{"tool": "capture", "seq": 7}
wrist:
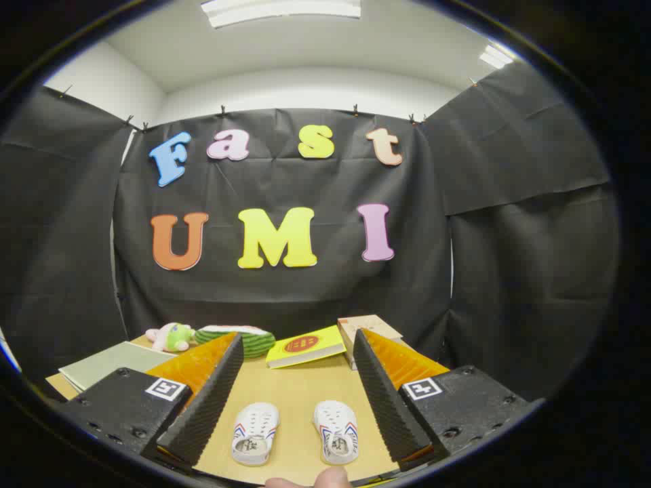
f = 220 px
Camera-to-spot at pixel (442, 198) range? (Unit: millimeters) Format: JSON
{"value_mm": 1011}
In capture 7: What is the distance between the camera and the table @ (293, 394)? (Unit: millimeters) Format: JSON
{"value_mm": 460}
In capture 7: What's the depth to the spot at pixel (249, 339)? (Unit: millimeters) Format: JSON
{"value_mm": 633}
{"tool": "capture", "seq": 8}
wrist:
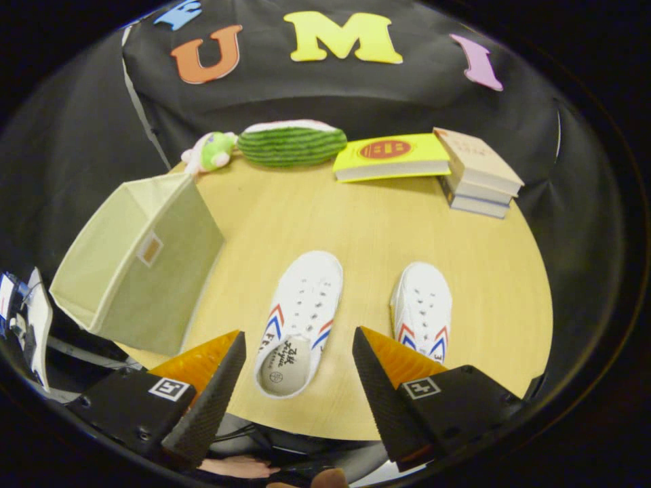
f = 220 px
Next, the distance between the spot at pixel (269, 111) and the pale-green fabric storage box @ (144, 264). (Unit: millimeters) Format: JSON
{"value_mm": 709}
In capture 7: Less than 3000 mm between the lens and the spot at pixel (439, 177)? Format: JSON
{"value": true}
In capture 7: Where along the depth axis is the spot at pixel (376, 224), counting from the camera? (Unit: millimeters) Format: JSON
{"value_mm": 970}
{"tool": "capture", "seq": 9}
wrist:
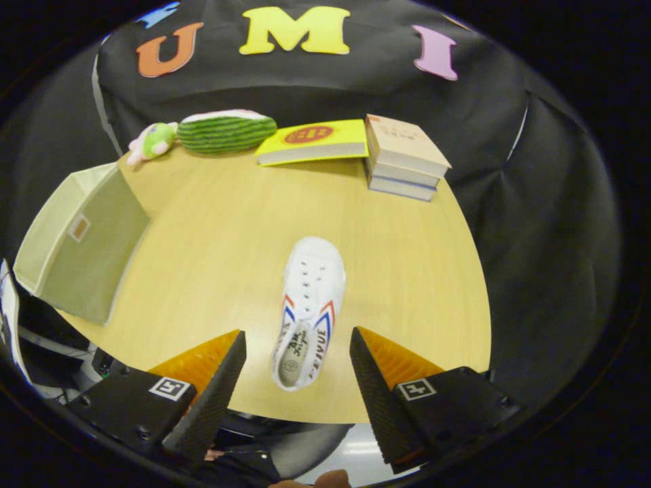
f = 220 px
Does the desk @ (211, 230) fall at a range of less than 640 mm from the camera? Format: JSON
{"value": true}
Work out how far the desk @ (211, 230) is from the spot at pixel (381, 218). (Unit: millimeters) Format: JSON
{"value_mm": 340}
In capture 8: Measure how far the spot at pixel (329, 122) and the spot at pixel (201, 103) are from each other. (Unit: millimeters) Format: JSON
{"value_mm": 521}
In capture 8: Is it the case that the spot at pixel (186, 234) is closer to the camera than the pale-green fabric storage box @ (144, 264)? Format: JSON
{"value": false}
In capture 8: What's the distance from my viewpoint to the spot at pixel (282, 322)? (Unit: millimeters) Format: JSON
{"value_mm": 236}
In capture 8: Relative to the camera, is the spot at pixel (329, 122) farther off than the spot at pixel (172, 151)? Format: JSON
{"value": false}
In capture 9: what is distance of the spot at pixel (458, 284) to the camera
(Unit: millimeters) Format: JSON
{"value_mm": 373}
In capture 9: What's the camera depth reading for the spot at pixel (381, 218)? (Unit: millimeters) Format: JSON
{"value_mm": 451}
